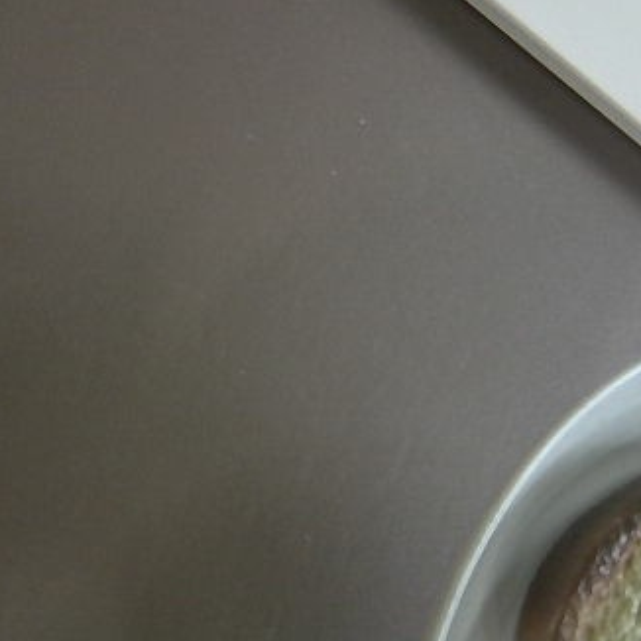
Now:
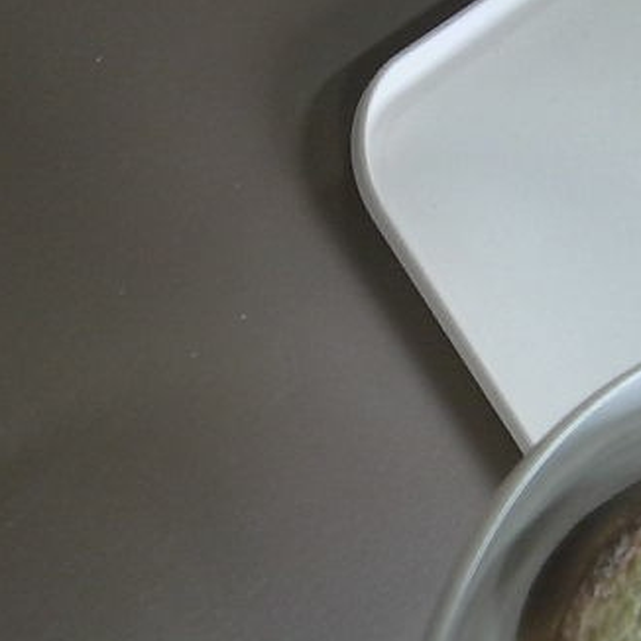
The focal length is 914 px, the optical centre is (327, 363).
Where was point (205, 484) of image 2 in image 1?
[387, 299]
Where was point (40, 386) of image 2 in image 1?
[215, 261]
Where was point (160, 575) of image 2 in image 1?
[381, 391]
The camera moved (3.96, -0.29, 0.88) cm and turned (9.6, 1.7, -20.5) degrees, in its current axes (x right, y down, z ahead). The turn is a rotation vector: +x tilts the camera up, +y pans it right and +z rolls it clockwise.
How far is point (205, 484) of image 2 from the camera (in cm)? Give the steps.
In image 1: (387, 299)
Lens distortion: small
Corrected for the turn = (387, 299) rotated by (-9.6, -1.7, 20.5) degrees = (352, 470)
Parallax in x = 352 - 205 = 147 px
Pixels from centre = 352 - 327 = 25 px
Depth = (focal length * move right - pixels from centre * move ahead) / parallax = (914 * 3.96 - 25 * 0.88) / 147 = (3619.44 - 22) / 147 = 3597.44 / 147 = 24.5 cm
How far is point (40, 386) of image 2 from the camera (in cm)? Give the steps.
In image 1: (215, 261)
Lens distortion: small
Corrected for the turn = (215, 261) rotated by (-9.6, -1.7, 20.5) degrees = (205, 374)
Parallax in x = 205 - 40 = 165 px
Pixels from centre = 205 - 327 = -122 px
Depth = (focal length * move right - pixels from centre * move ahead) / parallax = (914 * 3.96 - (-122) * 0.88) / 165 = (3619.44 - (-107.36)) / 165 = 3726.8 / 165 = 22.6 cm
